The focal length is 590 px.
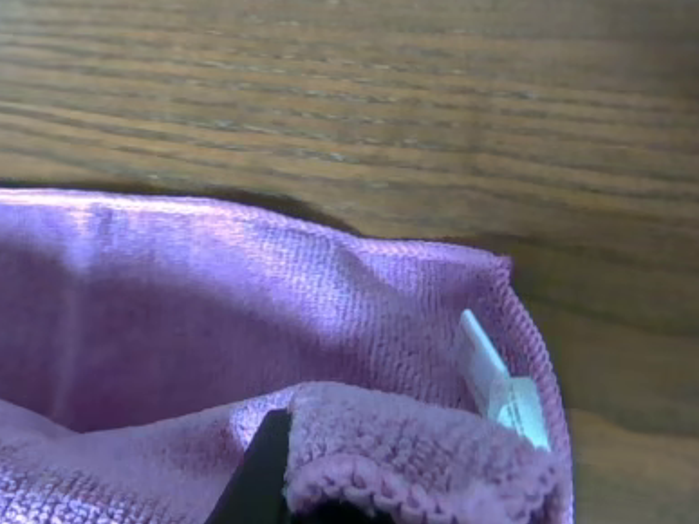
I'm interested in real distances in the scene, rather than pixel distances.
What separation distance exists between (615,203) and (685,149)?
0.080 ft

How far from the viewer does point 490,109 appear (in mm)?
176

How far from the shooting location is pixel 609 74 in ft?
0.571

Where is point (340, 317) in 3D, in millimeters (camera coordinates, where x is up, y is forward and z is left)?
(-15, 166, 3)

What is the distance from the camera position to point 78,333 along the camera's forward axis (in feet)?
0.574

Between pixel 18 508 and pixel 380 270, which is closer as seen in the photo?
pixel 18 508

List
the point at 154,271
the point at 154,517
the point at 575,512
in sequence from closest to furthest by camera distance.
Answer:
the point at 154,517
the point at 575,512
the point at 154,271

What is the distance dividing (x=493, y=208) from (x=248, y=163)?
75 mm

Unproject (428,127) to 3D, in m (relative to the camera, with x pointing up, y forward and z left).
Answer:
(0.040, 0.177, -0.023)

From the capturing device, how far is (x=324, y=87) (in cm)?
18.3

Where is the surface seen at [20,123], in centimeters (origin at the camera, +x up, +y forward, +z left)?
(4.8, 19.3, 11.5)

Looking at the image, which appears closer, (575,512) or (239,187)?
(575,512)

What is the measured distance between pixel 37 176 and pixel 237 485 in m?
0.158

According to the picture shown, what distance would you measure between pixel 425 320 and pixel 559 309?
3.6cm

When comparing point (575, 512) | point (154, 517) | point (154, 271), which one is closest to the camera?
point (154, 517)

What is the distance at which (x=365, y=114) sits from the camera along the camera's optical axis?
0.180 m

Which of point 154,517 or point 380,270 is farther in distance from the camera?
point 380,270

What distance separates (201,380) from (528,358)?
0.298ft

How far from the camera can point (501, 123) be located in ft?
0.573

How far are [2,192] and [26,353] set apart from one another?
0.182ft

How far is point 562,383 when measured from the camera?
0.526 feet

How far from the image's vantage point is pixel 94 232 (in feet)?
0.587

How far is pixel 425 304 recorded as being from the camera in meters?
0.165
